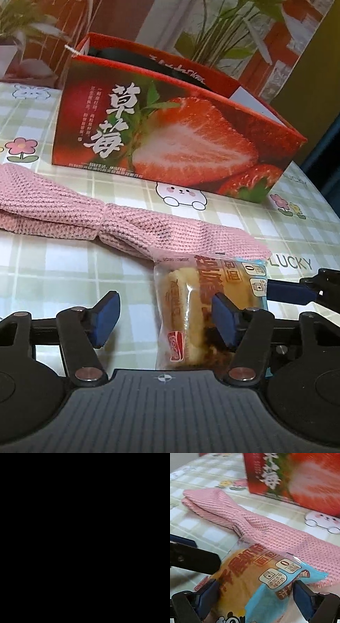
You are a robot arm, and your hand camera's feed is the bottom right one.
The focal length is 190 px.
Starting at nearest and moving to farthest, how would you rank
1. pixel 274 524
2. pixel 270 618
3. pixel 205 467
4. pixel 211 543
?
pixel 270 618 < pixel 274 524 < pixel 211 543 < pixel 205 467

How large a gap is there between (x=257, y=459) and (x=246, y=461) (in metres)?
0.03

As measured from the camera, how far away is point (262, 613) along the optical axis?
126 mm

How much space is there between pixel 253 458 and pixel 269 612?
26.1 cm

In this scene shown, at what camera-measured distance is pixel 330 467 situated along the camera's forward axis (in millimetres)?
232

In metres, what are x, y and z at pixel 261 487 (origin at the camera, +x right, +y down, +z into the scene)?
(0.012, -0.093, 0.338)

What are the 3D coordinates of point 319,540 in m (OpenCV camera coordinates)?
(0.080, 0.003, 0.222)

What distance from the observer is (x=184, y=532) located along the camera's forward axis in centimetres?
29.8

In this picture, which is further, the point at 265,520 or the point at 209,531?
the point at 209,531

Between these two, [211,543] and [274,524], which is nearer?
[274,524]

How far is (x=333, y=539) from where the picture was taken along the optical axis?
24.7 cm

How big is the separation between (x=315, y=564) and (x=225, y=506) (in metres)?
0.16

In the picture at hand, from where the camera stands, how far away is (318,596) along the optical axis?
9.4 centimetres

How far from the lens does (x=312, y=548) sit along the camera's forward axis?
0.21 meters

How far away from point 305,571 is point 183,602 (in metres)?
0.10

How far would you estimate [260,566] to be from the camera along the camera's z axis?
0.478 feet

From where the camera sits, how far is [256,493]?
35.5 centimetres

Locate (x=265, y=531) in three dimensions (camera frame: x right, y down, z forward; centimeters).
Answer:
(1.3, -0.8, 23.6)

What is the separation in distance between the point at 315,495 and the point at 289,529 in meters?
0.09

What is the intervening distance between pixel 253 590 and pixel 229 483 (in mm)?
329

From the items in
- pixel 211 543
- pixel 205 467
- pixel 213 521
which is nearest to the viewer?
pixel 211 543

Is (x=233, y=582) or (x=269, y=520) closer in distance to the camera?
(x=233, y=582)

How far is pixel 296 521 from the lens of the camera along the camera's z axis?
0.929 ft
